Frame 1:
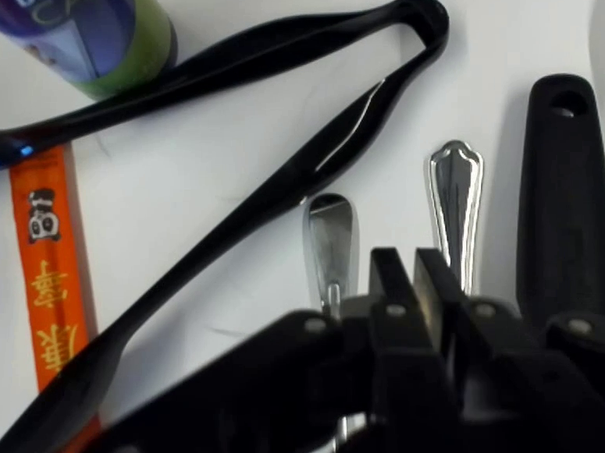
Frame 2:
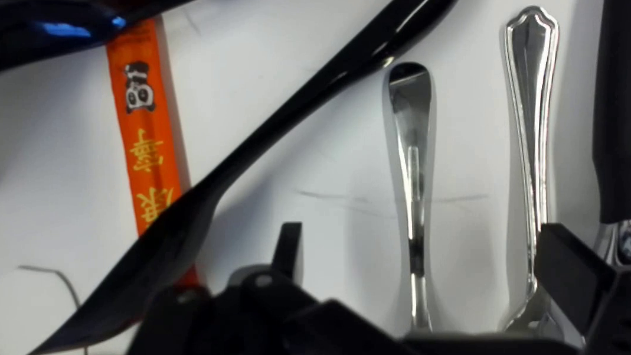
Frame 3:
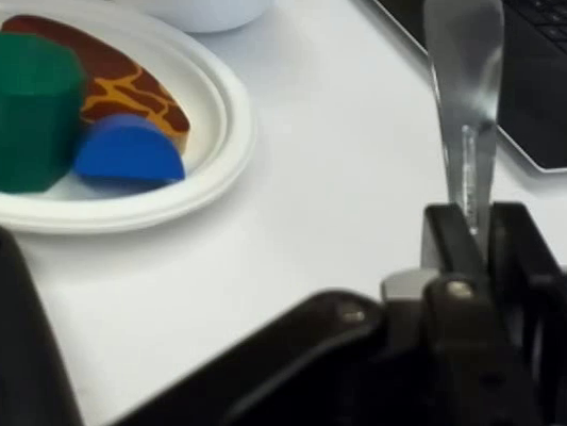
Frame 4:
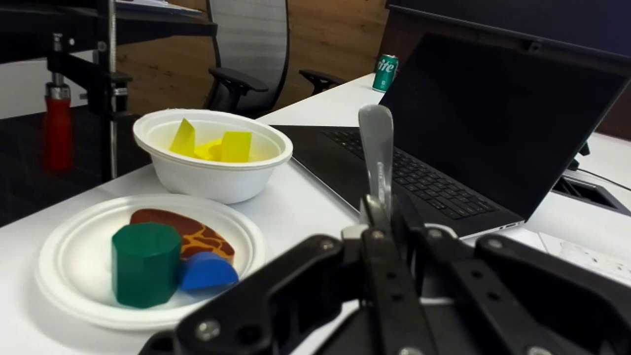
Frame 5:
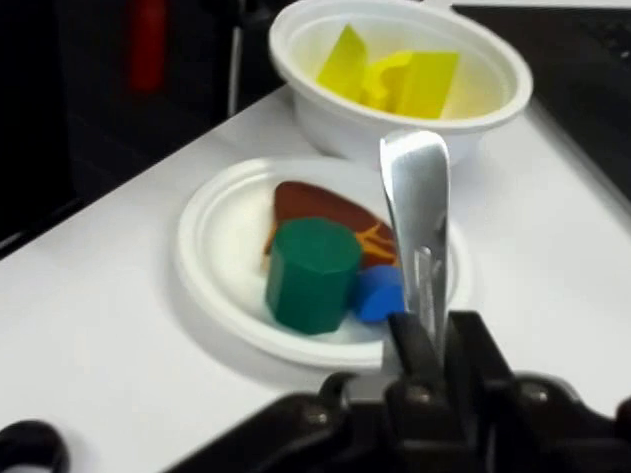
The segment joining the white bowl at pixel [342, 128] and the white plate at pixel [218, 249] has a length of 9.7cm.
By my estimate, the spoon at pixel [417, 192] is 18.3cm from the camera.
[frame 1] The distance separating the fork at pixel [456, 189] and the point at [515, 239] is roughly 3.2cm.
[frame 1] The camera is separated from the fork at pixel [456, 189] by 24.3cm.
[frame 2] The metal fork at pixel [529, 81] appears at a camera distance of 18.7cm.
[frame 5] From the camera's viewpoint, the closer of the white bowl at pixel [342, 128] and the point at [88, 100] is the white bowl at pixel [342, 128].
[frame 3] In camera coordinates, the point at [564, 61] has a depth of 46.9cm.
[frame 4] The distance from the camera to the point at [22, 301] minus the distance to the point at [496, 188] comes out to -30.2cm.
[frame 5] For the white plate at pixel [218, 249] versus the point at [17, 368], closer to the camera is the point at [17, 368].
